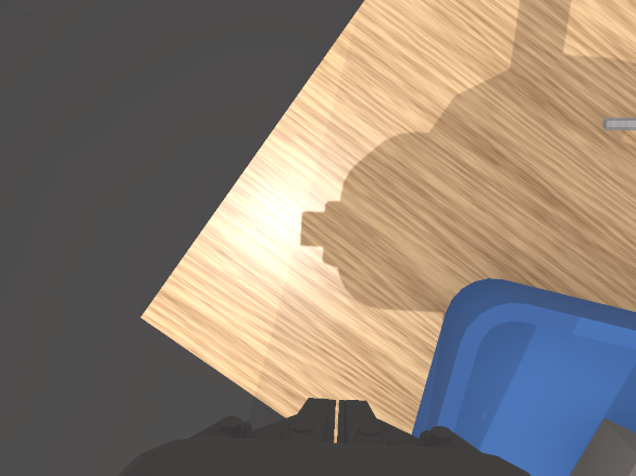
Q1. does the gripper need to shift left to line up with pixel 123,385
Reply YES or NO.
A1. YES

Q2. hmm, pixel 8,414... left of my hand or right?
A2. left

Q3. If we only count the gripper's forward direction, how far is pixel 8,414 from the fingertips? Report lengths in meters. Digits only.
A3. 0.144

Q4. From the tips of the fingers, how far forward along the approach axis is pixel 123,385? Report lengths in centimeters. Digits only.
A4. 14.3

